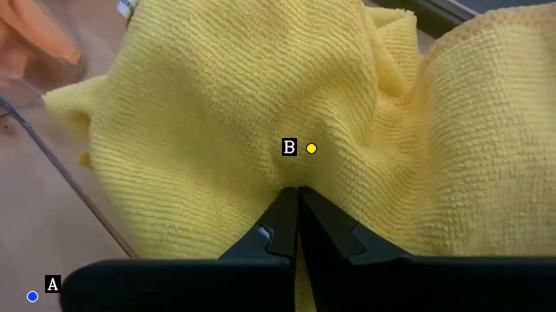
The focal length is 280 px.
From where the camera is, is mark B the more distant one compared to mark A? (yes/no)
no
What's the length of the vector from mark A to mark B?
18.5 cm
